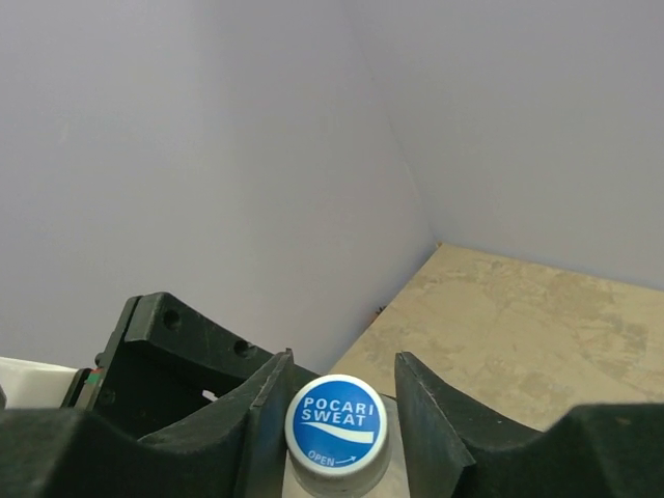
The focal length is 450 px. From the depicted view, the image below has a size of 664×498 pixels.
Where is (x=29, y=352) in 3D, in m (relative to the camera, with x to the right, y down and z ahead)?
(-0.391, 0.134, 0.594)

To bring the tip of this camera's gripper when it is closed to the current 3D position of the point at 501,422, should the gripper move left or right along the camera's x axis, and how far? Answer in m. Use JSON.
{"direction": "right", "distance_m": 0.026}

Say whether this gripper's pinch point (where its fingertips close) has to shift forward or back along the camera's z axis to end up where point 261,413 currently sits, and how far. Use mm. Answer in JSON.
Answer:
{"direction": "back", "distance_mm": 56}

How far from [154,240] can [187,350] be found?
52.5 centimetres

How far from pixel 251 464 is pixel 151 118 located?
63.9 centimetres

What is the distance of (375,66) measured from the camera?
2.633 ft

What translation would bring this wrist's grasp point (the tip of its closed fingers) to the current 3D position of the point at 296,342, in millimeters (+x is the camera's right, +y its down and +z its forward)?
(-70, 137, 694)

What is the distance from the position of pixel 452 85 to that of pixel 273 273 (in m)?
0.428

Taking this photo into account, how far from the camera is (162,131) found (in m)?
0.637

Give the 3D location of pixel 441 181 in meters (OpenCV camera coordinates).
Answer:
(0.214, -0.132, 0.872)

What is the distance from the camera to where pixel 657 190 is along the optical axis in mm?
581

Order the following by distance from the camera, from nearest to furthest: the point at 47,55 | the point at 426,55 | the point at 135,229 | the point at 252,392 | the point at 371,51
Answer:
the point at 252,392, the point at 47,55, the point at 135,229, the point at 426,55, the point at 371,51

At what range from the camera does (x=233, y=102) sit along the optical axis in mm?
688

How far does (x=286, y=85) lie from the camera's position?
2.402 feet

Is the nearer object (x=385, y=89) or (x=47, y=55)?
(x=47, y=55)

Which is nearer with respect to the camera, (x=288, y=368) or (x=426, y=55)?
(x=288, y=368)

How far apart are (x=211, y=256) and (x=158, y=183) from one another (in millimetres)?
137

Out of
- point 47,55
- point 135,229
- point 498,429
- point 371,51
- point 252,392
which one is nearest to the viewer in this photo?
point 498,429

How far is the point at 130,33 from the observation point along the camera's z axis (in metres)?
0.593

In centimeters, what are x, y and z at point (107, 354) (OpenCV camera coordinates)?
(-8.2, 3.9, 16.7)

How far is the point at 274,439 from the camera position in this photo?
90 mm

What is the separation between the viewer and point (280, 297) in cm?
80.1

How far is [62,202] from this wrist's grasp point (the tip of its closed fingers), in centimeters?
56.8

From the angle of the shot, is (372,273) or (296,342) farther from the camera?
(372,273)

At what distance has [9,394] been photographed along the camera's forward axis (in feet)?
0.478

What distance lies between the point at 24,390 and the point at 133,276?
1.752ft

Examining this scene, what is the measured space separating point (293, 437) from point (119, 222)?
0.586 metres
